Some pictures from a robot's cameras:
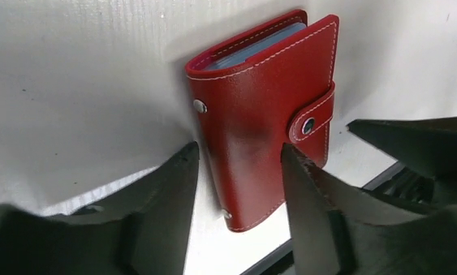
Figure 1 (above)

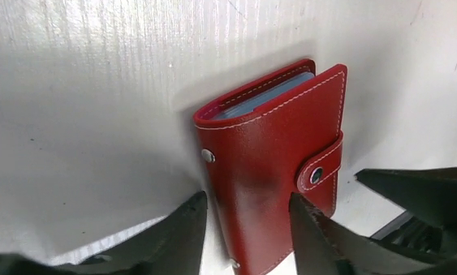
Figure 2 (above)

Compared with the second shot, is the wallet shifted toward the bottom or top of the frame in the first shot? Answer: top
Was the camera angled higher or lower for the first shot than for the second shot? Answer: lower
